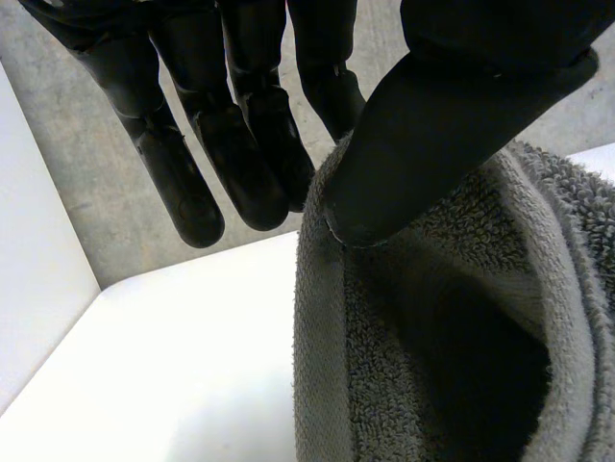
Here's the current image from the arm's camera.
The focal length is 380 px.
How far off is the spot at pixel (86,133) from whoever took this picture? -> 58.1 centimetres
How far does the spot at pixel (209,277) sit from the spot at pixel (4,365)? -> 26.3 centimetres
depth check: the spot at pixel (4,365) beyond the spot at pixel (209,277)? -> no
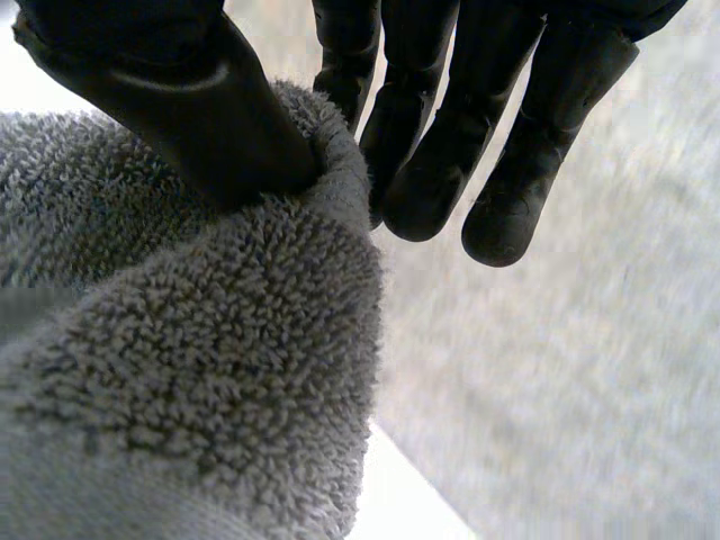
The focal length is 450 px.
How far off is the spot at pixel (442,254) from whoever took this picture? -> 70.0 centimetres
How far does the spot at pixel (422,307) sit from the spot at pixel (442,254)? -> 9.1 centimetres
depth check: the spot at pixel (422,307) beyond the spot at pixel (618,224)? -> yes
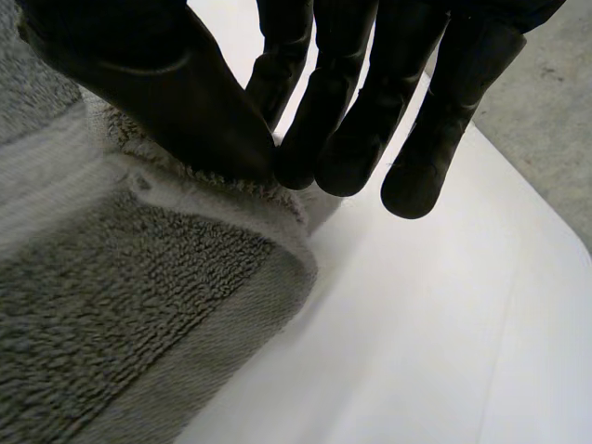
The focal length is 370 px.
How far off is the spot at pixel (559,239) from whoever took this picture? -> 47.6 centimetres
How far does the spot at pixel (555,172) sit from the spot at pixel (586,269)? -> 13.9 centimetres
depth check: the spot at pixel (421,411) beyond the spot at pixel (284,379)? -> yes
